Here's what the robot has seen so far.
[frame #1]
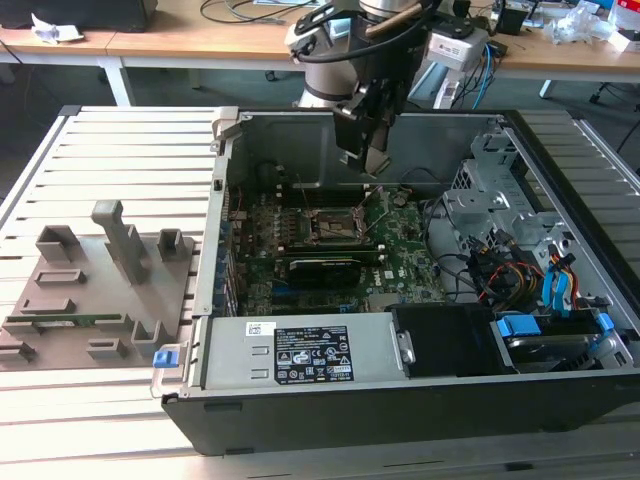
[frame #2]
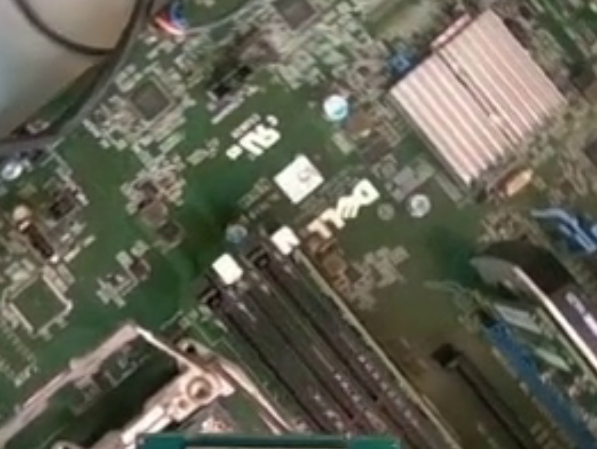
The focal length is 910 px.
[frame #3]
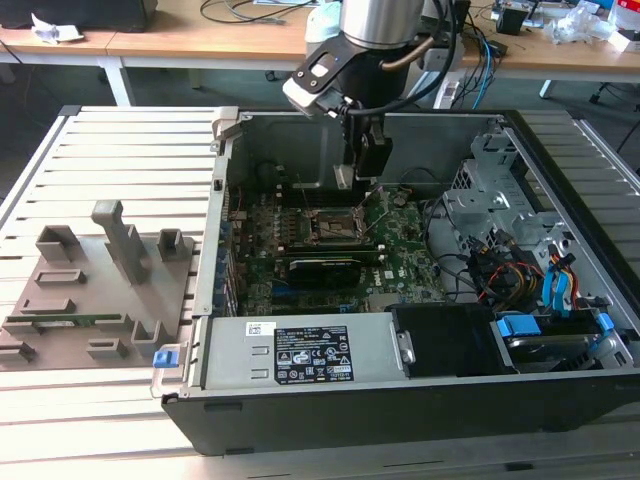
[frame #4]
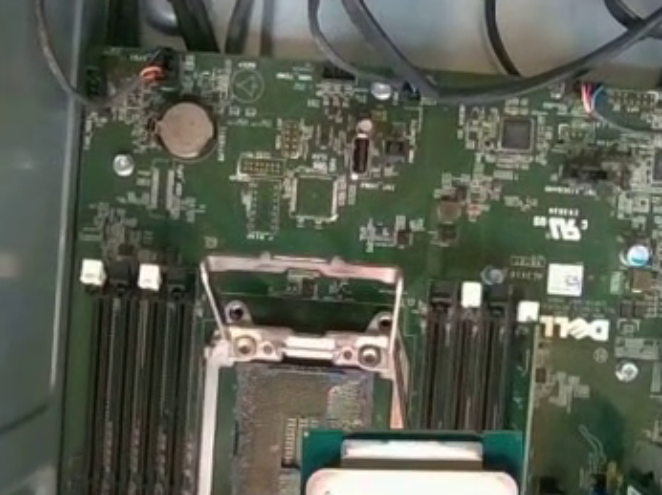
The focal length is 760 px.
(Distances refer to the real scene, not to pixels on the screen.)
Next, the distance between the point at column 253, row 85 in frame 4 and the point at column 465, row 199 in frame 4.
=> 91 mm
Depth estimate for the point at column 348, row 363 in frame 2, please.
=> 314 mm
